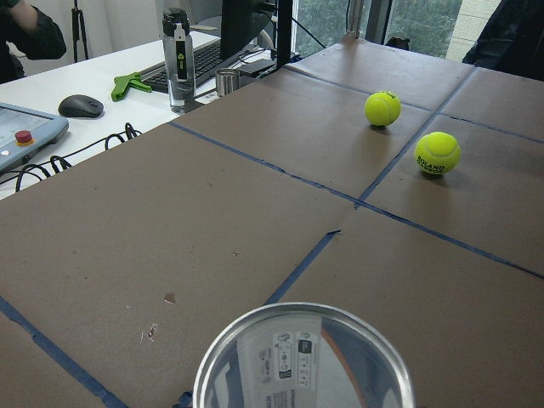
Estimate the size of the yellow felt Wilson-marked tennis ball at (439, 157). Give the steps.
Actual size ≈ 6.4 cm
Endpoints: (429, 134), (445, 171)
Size in pixels = √((445 − 429)² + (171 − 134)²) = 40 px
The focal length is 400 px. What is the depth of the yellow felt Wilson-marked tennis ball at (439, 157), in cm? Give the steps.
Distance from the camera = focal length × actual size / size in pixels = 400 × 6.4 / 40 = 64.0 cm
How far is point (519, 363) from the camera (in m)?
0.381
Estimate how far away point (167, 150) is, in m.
0.666
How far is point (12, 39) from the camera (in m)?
1.163
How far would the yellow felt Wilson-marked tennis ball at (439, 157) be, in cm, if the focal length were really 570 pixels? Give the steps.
Distance from the camera = focal length × actual size / size in pixels = 570 × 6.4 / 40 = 91.2 cm
